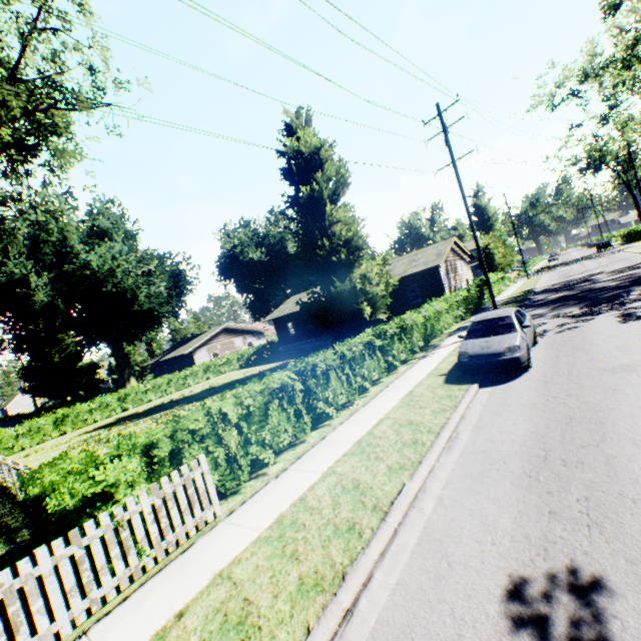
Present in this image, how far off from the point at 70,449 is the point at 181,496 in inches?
684

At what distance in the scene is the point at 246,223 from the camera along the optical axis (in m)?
56.9

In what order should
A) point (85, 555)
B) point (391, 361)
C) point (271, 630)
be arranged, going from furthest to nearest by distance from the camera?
point (391, 361) → point (85, 555) → point (271, 630)

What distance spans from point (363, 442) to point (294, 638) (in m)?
4.50

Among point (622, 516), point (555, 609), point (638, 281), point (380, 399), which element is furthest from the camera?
point (638, 281)

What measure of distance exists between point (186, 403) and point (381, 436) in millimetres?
18991

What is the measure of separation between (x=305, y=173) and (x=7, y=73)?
17.1 m

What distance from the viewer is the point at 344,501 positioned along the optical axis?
18.2 ft

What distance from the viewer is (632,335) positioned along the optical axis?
989 cm

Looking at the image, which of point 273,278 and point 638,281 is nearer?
point 638,281

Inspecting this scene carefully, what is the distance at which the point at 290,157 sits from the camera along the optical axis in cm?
2717

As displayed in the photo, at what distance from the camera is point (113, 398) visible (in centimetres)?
2773

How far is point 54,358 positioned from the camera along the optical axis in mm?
54156

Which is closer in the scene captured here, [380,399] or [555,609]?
[555,609]

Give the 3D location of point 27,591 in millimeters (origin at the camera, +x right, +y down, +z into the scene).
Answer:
(-3863, 3573, 4227)

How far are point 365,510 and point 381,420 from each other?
3.72 m

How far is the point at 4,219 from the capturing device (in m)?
17.8

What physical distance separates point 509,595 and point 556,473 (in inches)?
91.3

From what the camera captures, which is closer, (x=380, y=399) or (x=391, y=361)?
(x=380, y=399)

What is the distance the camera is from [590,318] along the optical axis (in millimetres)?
13297

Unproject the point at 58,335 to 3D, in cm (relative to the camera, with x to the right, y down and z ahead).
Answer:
(-4405, 244, 5391)

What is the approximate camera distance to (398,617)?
3.41m

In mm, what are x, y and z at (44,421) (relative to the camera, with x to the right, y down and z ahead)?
(-20743, 7567, 24094)
